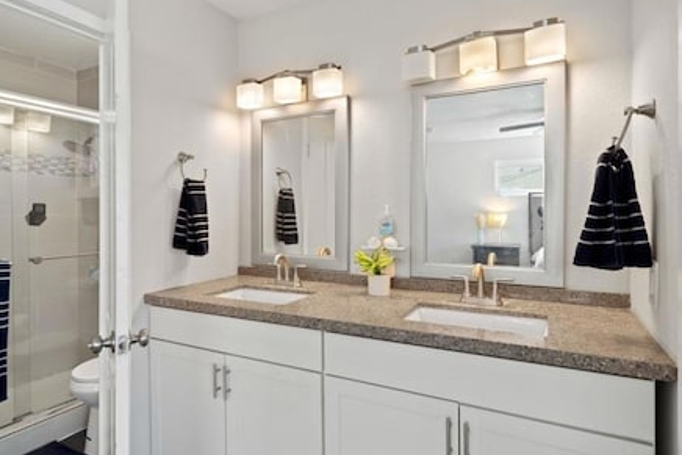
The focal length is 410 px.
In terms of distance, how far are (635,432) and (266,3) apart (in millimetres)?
2413

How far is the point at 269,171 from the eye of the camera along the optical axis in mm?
2417

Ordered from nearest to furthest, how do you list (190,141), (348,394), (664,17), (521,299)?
1. (664,17)
2. (348,394)
3. (521,299)
4. (190,141)

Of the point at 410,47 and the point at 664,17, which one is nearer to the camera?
the point at 664,17

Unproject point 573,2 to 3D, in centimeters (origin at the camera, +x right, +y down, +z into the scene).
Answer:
(94, -91, 172)

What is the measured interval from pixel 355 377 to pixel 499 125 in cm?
123

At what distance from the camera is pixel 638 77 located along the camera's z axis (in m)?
1.49

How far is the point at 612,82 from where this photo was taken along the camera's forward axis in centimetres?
167

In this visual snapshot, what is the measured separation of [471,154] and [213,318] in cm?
135

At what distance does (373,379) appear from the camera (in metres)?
1.42

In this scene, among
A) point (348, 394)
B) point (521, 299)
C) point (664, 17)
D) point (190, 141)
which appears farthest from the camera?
point (190, 141)

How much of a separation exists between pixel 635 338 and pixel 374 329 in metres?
0.78

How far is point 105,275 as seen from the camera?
150cm

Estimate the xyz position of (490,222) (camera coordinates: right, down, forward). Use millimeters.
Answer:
(660, -21, 1881)

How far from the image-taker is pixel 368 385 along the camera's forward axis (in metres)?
1.43

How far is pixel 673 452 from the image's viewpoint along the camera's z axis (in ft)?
3.60

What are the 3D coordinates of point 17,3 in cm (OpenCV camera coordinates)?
(-113, -78, 139)

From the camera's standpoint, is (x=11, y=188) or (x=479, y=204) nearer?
(x=479, y=204)

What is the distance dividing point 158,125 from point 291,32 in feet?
3.04

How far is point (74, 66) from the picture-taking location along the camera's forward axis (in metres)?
2.62

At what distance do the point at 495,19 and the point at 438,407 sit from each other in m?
1.63

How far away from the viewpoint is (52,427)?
2286 mm
